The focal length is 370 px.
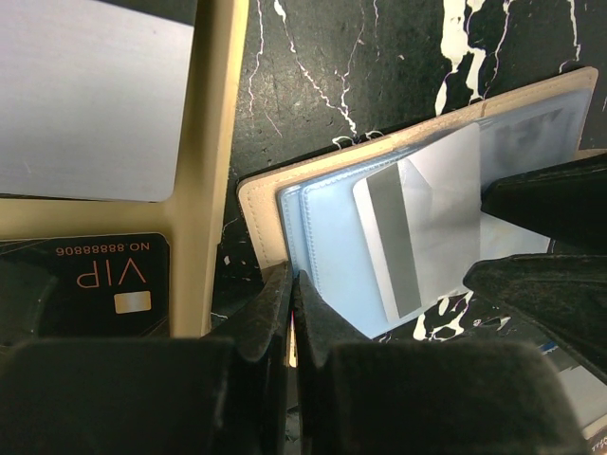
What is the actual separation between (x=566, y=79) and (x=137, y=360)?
18.7 cm

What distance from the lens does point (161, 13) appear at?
0.206 ft

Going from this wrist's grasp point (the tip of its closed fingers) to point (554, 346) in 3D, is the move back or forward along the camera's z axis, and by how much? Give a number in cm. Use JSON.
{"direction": "forward", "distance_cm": 15.1}

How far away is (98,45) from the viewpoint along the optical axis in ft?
0.202

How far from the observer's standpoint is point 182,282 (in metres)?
0.123

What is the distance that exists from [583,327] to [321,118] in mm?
106

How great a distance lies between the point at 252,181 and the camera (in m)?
0.122

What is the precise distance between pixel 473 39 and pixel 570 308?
0.095 m

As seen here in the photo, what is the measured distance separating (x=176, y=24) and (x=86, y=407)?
0.061m

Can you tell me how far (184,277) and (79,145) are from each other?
6.2 cm

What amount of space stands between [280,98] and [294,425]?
0.175 metres

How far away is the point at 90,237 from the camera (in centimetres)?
10.6

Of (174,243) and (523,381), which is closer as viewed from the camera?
(523,381)

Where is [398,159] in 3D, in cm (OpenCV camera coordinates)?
(3.8, -2.6, 13.7)

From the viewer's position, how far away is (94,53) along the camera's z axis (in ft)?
0.203

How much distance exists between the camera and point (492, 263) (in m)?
0.122

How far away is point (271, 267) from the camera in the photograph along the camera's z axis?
0.473 ft

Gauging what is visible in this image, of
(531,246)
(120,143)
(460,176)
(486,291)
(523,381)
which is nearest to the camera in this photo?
(523,381)

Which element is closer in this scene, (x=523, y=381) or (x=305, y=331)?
(x=523, y=381)

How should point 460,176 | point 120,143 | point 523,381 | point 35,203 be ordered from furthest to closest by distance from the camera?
1. point 460,176
2. point 35,203
3. point 120,143
4. point 523,381

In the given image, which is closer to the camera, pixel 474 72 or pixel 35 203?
pixel 35 203

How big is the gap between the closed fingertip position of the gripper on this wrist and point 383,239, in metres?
0.040

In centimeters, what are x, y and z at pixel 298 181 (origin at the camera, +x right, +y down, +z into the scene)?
(0.1, -1.7, 12.8)

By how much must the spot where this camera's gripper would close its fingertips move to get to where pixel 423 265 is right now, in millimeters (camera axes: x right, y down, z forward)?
(59, -3, 19)

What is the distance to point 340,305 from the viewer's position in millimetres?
161

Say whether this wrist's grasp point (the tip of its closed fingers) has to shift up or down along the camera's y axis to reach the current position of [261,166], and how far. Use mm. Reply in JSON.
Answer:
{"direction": "up", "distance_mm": 40}

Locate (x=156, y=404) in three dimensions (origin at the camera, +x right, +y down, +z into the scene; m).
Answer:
(-0.012, 0.014, 0.031)
